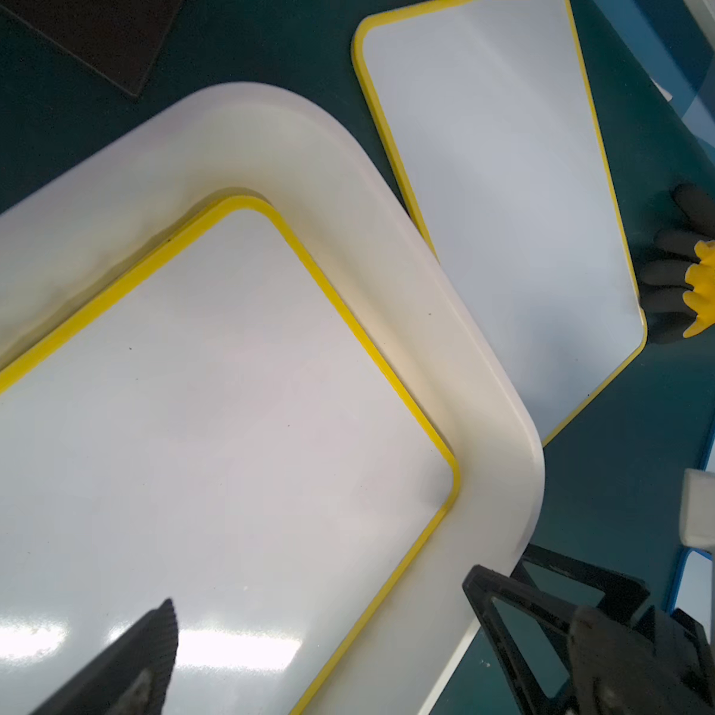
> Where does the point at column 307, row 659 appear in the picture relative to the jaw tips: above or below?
The point at column 307, row 659 appears below the jaw tips in the picture.
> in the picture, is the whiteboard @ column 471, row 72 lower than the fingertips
No.
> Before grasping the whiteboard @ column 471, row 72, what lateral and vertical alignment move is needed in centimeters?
Move 6.9 centimetres to the right and 13.9 centimetres up.
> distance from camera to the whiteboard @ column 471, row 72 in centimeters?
It's about 27.5 centimetres away.
